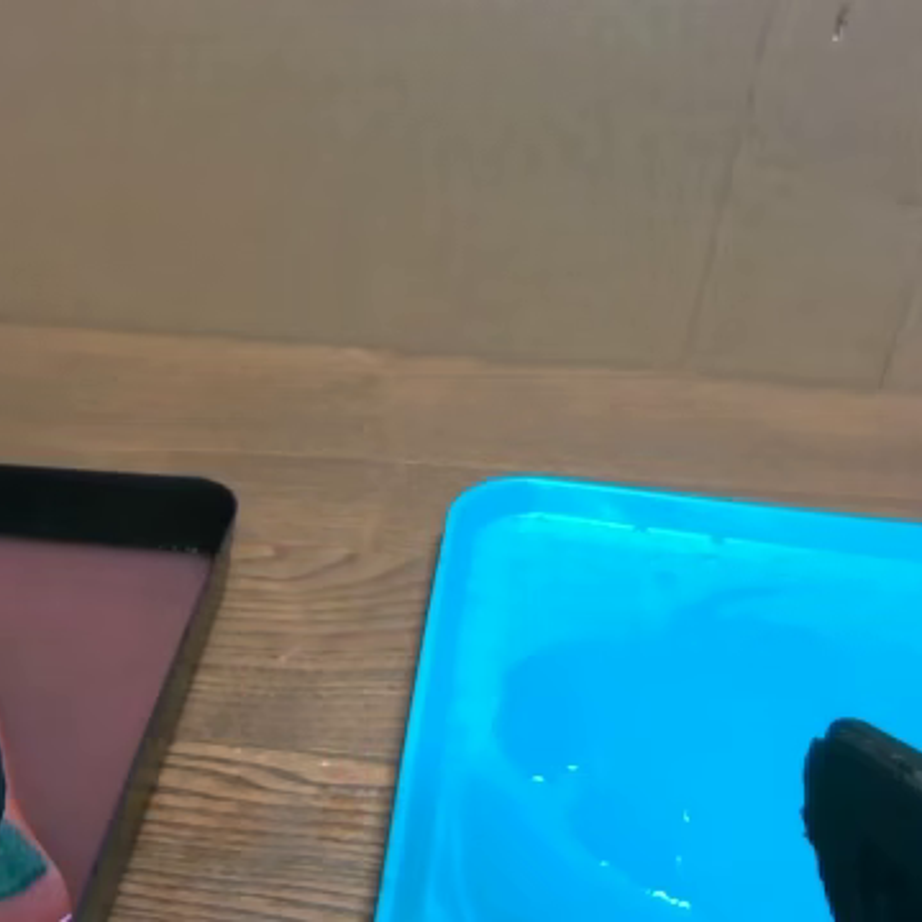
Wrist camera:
The gap between the jaw tips and the tray seen at column 26, row 577 is about 32.2 cm.
The light blue plate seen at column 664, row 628 lies ahead of the gripper tips, along the gripper axis, by 22.6 cm.
The left/right gap between the gripper fingers and the light blue plate measures 11.4 cm to the right.
